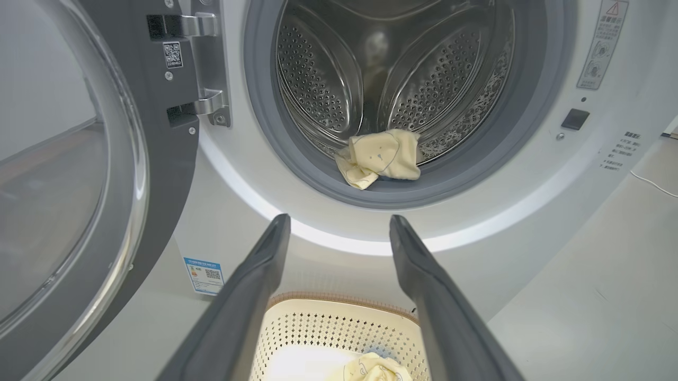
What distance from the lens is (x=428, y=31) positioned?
0.547m

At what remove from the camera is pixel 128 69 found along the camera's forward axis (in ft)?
0.590

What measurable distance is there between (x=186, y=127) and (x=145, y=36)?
0.280 ft

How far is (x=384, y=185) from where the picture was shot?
1.208 ft

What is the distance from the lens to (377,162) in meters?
0.359

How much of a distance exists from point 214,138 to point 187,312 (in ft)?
1.306

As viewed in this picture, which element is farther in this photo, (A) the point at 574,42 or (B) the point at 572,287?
(B) the point at 572,287

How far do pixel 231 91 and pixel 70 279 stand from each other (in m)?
0.210

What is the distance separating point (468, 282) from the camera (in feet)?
1.436

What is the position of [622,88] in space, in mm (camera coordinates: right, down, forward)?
(295, -99, 254)

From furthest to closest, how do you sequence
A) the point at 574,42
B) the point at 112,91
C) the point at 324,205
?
the point at 324,205 > the point at 574,42 > the point at 112,91

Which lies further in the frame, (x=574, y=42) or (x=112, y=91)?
(x=574, y=42)

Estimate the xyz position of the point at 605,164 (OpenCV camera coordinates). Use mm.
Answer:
(314, -23, 294)

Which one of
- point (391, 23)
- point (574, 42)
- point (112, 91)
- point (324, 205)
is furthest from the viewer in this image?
point (391, 23)

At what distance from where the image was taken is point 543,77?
260mm

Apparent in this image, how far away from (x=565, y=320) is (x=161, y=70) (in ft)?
2.905

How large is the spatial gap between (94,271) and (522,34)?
1.462ft

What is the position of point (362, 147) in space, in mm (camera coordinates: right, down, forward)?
(32, -48, 355)

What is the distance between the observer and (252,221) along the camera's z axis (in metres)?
0.365

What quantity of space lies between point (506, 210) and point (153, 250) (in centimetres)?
43.3

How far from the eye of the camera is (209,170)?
0.317 metres

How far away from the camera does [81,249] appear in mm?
186
